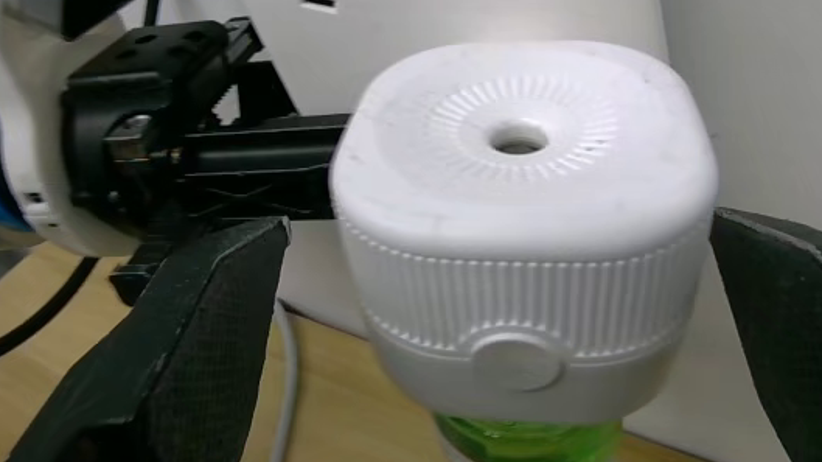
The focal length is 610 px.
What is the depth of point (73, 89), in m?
0.150
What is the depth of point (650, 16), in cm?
12.4
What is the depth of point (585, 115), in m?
0.095
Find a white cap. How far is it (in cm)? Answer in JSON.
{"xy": [524, 185], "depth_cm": 8.2}
